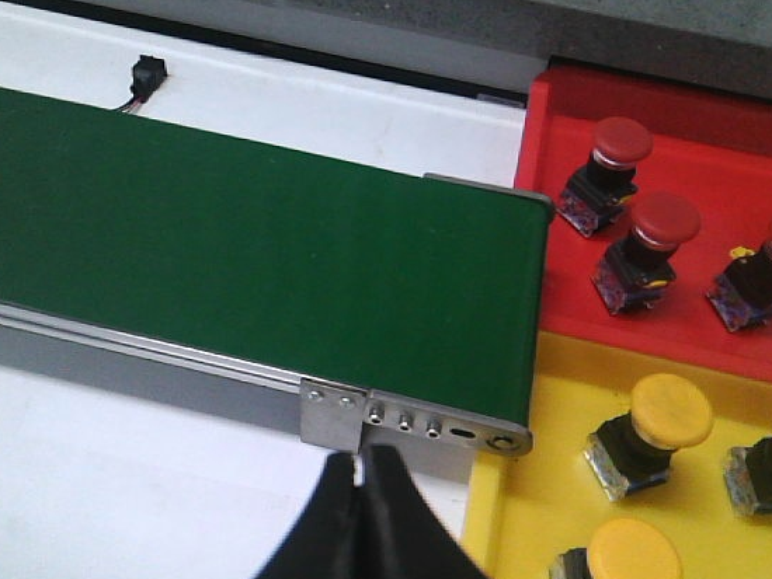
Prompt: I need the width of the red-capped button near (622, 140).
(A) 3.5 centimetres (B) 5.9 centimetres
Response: (A) 3.5 centimetres

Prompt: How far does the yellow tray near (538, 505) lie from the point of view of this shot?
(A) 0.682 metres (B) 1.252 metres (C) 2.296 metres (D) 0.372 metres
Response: (D) 0.372 metres

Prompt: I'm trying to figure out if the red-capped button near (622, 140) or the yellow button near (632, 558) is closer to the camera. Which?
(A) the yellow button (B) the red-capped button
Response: (A) the yellow button

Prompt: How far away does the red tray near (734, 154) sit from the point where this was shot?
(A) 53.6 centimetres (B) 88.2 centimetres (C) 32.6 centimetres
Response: (A) 53.6 centimetres

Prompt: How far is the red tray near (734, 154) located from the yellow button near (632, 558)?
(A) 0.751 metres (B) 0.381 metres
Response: (B) 0.381 metres

